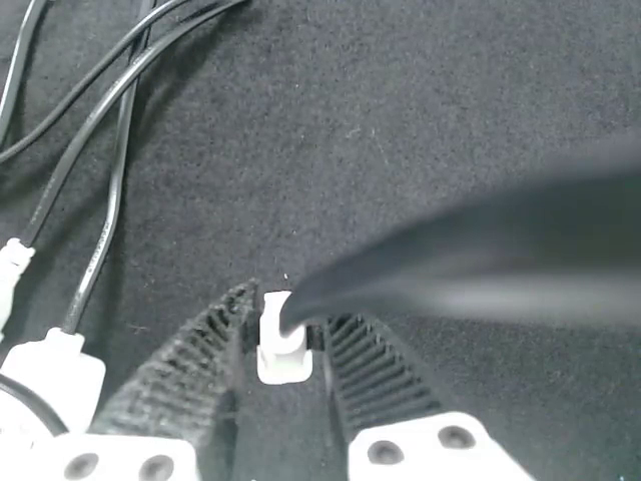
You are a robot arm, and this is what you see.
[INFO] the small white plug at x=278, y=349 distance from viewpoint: 12.3 cm
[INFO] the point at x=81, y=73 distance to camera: 17.7 cm
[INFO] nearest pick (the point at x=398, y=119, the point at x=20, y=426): The point at x=20, y=426
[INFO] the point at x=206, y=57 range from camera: 17.4 cm
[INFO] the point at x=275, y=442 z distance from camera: 16.1 cm
